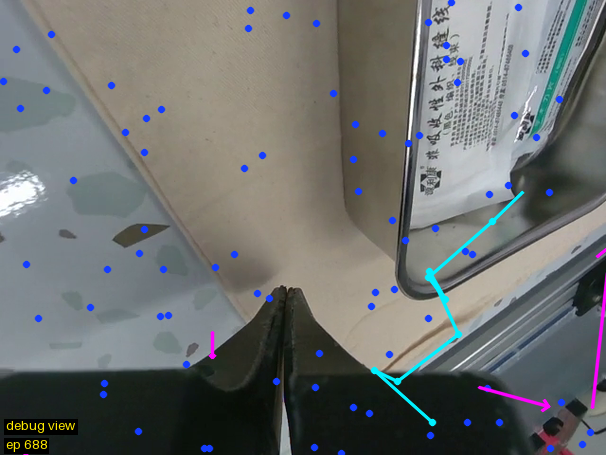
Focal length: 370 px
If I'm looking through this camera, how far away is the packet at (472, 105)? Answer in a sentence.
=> The range from the camera to the packet at (472, 105) is 15.6 centimetres.
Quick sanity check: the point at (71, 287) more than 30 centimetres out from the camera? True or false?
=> False.
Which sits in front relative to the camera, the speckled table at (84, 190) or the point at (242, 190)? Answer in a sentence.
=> Between the speckled table at (84, 190) and the point at (242, 190), the one more in the foreground is the speckled table at (84, 190).
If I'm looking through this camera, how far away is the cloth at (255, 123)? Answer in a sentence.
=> Along the camera's viewing axis, the cloth at (255, 123) is 12.6 centimetres out.
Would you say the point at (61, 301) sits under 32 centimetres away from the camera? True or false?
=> True.
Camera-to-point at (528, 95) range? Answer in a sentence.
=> The camera sees the point at (528, 95) at a depth of 17.2 centimetres.
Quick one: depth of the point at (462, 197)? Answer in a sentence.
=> The distance from the camera to the point at (462, 197) comes out to 18.5 centimetres.
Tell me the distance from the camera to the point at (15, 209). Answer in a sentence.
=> From the viewpoint of this photo, the point at (15, 209) is 10.6 centimetres away.
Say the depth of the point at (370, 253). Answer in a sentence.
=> Seen from the camera, the point at (370, 253) lies at a depth of 19.5 centimetres.
